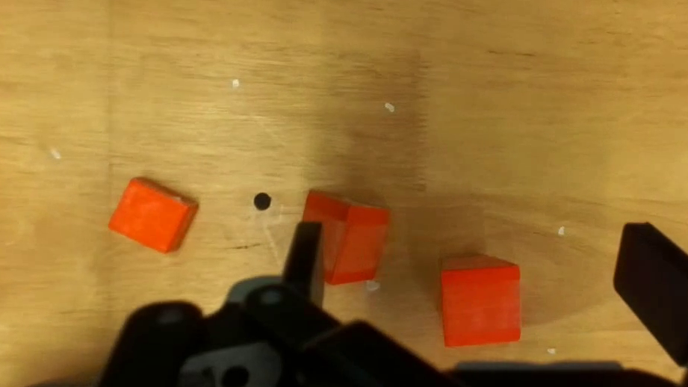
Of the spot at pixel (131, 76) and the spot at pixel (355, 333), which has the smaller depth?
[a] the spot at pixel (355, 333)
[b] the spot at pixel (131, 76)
a

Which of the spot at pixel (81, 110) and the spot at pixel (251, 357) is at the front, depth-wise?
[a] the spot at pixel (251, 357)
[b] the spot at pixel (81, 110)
a

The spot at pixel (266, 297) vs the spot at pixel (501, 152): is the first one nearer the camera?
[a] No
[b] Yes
b

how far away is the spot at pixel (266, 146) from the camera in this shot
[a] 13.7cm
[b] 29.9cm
b

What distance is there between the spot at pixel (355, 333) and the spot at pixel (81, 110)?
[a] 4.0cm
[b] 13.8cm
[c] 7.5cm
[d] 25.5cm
d

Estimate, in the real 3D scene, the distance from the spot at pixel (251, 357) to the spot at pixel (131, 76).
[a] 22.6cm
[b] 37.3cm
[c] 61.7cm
a

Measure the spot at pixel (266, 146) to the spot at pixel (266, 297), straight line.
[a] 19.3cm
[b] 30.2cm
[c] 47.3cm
a

